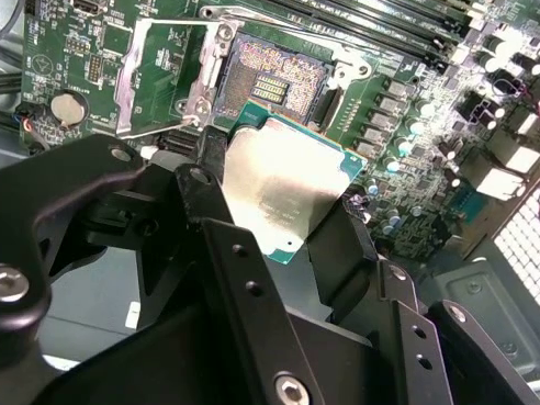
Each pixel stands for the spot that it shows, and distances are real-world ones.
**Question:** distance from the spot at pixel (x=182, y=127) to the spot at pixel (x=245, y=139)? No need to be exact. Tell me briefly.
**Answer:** Close to 15 centimeters.

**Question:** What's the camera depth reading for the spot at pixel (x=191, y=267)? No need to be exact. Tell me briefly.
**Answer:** Looks like 9 centimeters.

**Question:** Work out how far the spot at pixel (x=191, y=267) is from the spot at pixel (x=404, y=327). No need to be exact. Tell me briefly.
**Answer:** Approximately 5 centimeters.

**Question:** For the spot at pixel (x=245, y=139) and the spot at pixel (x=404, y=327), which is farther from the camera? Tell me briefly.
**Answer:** The spot at pixel (x=245, y=139).

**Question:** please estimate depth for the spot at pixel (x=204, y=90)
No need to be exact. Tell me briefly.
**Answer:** Around 25 centimeters.

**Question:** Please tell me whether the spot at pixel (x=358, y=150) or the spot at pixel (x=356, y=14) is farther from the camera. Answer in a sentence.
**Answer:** The spot at pixel (x=358, y=150) is more distant.

